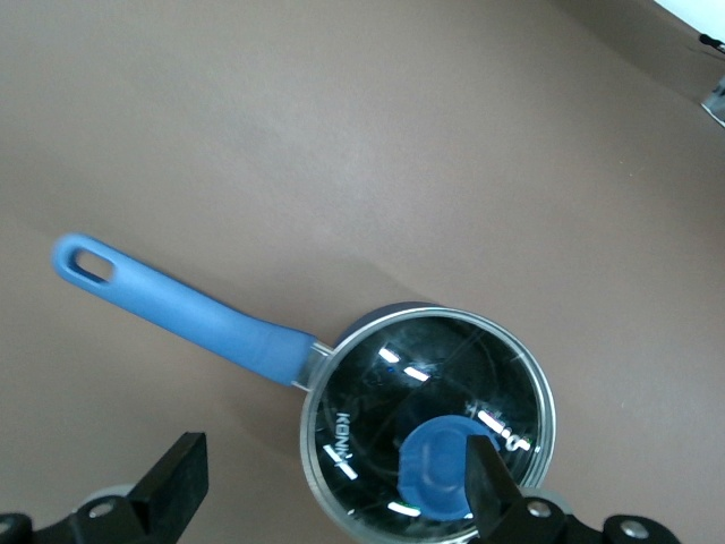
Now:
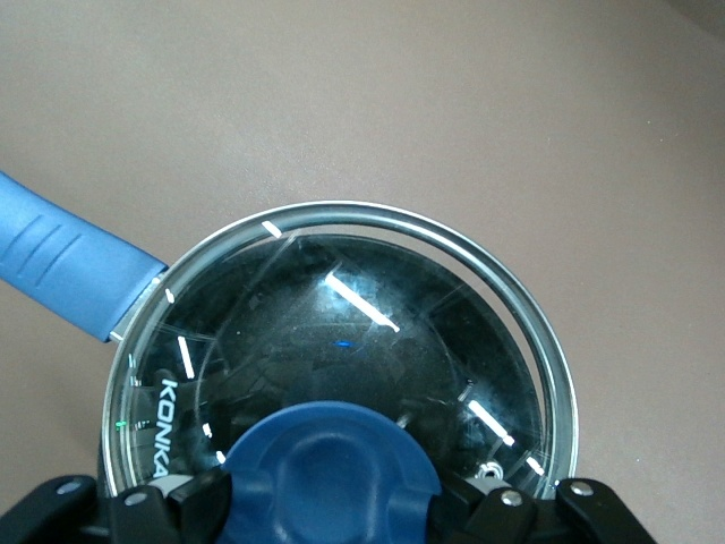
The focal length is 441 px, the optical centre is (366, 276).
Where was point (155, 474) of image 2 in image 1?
[338, 461]
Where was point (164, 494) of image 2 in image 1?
on the gripper
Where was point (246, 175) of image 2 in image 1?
[334, 249]
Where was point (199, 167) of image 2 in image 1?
[301, 248]
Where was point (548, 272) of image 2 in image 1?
[552, 287]
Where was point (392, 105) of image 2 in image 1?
[430, 182]
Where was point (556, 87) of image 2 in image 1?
[549, 148]
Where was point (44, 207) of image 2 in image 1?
[248, 321]
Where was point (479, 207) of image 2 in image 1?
[499, 248]
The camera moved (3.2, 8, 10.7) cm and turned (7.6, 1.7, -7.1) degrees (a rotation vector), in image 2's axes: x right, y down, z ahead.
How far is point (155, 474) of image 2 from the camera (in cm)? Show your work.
Same point in image 1: (338, 461)
Lens distortion: small
With the camera's turn undone = (338, 461) rotated by (-7.6, -1.7, 7.1) degrees = (294, 529)
Parallax in x = 294 - 155 = 139 px
Pixels from centre = 294 - 366 = -72 px
Depth = (focal length × move right - pixels from centre × move ahead) / parallax = (441 × 3.2 - (-72) × 10.7) / 139 = (1411.2 - (-770.4)) / 139 = 2181.6 / 139 = 15.7 cm
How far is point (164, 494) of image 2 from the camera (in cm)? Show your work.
Same point in image 1: it moves with the camera, so can't triangulate
Depth by eye ≈ 10.9 cm
